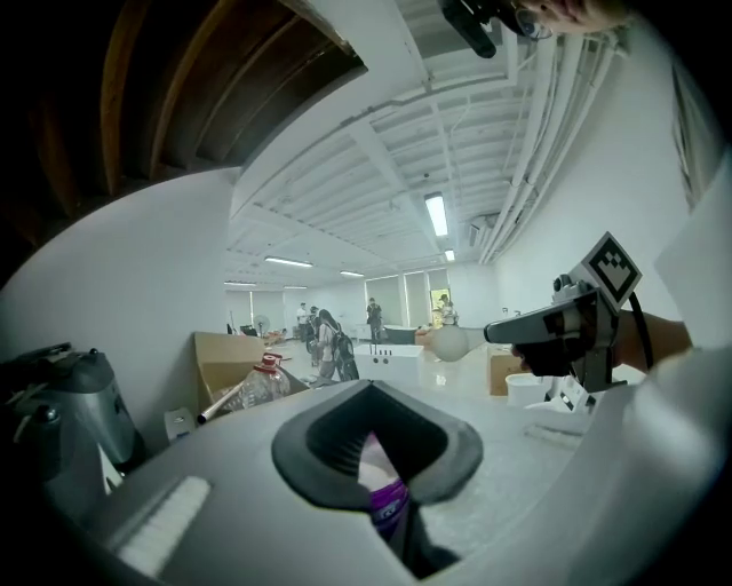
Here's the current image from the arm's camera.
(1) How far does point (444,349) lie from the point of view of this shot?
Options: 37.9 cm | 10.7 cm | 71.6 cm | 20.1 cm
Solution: 20.1 cm
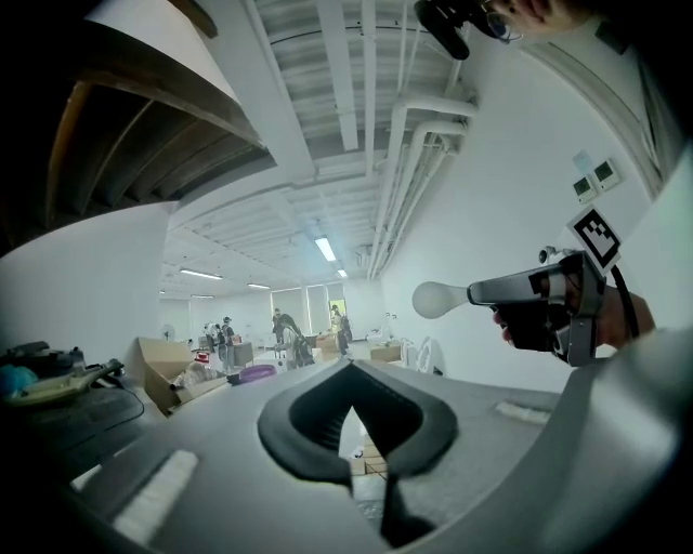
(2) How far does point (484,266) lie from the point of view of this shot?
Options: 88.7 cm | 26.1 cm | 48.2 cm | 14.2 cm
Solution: 88.7 cm
